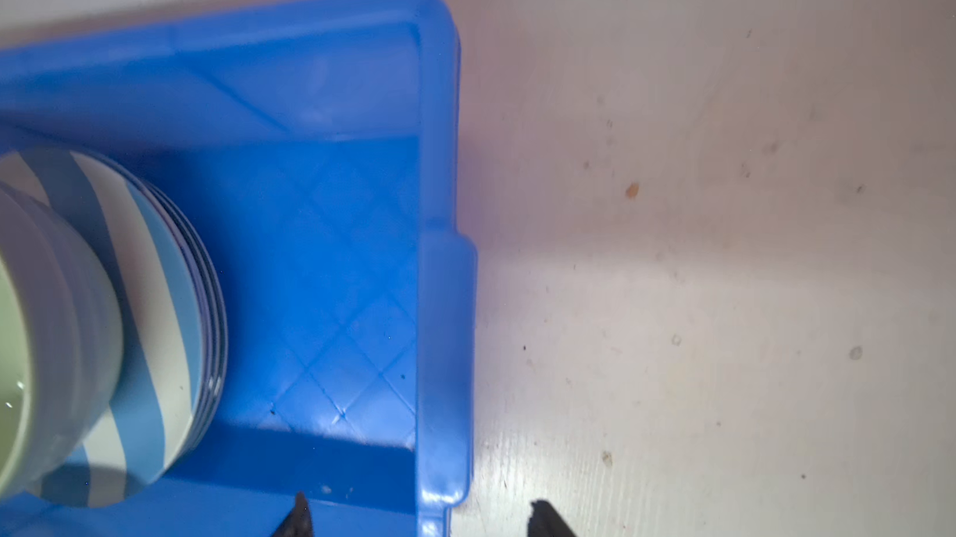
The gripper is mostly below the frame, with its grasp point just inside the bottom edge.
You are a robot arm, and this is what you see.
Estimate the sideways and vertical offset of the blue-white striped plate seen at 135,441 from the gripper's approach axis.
170 mm to the left and 90 mm down

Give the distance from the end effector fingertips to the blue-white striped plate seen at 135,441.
224 mm

